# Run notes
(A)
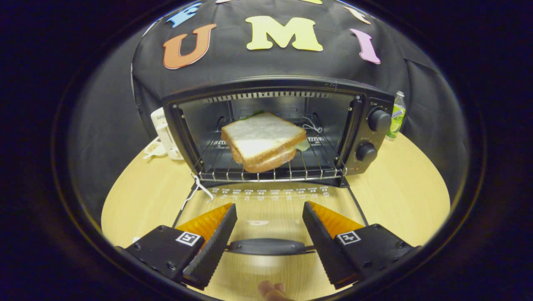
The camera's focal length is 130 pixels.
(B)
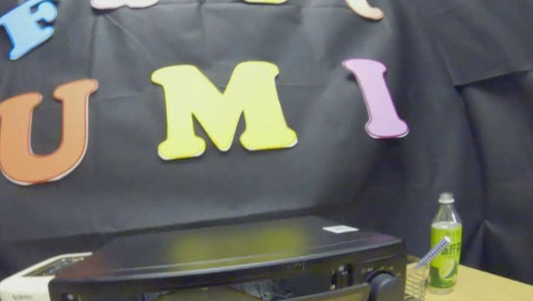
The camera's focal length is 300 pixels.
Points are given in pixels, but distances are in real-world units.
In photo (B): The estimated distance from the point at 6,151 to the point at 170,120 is 19.0 inches.
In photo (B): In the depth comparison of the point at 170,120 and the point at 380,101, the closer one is the point at 170,120.
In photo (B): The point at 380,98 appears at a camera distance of 33.1 inches.
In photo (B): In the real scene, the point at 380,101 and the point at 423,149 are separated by 8.5 inches, point to point.
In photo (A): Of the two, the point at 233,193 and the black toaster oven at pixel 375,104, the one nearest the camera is the black toaster oven at pixel 375,104.
